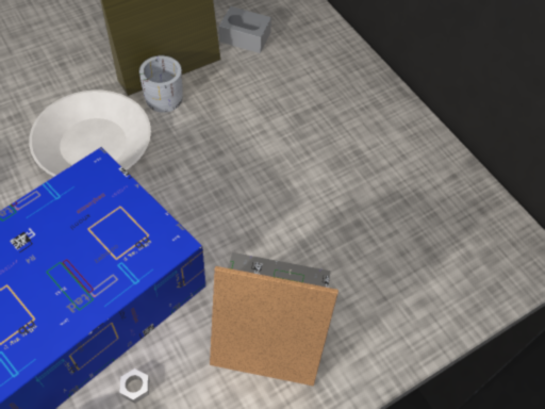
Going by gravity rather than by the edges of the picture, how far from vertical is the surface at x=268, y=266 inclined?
Roughly 90°
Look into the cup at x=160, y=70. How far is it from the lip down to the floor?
Roughly 4.3cm
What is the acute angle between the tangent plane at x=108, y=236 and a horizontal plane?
Roughly 0°
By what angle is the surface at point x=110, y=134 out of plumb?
Roughly 90°
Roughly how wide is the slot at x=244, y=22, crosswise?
Roughly 2.2cm
